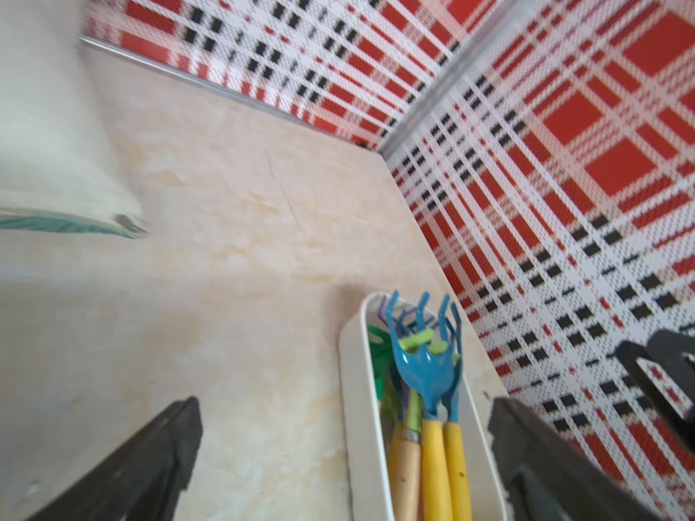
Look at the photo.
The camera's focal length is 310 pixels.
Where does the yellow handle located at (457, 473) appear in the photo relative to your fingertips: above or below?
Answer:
below
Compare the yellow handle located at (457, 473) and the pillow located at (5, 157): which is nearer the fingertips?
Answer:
the pillow
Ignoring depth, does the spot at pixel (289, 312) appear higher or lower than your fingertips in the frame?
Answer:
higher
